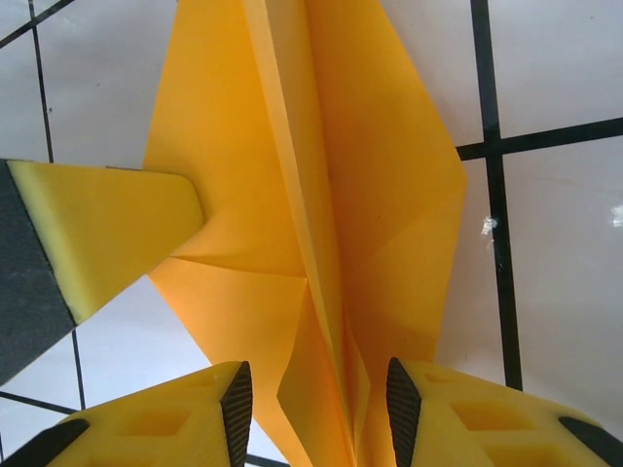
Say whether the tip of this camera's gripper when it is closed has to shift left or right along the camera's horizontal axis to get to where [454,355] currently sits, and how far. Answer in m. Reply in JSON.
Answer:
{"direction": "right", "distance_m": 0.038}

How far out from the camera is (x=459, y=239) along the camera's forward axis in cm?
10.3

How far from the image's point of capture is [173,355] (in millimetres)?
161

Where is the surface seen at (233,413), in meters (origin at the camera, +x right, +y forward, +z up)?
(-0.016, 0.077, -0.036)

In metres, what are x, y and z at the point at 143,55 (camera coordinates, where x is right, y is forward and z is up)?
(-0.068, 0.155, 0.074)

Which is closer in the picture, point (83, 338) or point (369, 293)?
point (369, 293)

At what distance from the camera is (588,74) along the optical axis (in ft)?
0.284

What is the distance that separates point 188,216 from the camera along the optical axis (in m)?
0.111

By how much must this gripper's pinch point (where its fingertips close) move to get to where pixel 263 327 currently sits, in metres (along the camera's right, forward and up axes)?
(-0.018, 0.032, 0.005)

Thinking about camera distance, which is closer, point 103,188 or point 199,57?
point 103,188

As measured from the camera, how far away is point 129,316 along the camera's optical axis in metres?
0.173

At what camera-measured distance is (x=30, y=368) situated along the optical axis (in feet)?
0.725

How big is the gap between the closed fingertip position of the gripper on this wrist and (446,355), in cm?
3.8

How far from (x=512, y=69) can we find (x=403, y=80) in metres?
0.026

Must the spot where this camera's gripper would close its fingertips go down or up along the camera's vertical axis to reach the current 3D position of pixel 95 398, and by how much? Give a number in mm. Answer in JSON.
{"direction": "down", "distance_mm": 46}

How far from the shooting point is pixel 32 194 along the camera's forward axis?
0.075m

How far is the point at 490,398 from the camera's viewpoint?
6.9cm

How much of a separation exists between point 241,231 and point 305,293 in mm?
28

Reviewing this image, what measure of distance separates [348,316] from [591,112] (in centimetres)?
7.8

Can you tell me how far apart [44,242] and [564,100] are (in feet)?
0.388

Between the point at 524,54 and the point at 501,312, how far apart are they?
2.53 inches

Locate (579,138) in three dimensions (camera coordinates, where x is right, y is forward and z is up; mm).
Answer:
(62, 88, 23)

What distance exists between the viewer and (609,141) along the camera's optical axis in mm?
86

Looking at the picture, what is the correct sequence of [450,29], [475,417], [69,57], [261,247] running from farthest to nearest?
[69,57], [261,247], [450,29], [475,417]

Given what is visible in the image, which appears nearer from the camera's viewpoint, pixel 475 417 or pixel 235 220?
pixel 475 417

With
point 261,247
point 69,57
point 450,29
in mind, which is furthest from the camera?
point 69,57

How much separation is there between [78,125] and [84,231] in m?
0.127
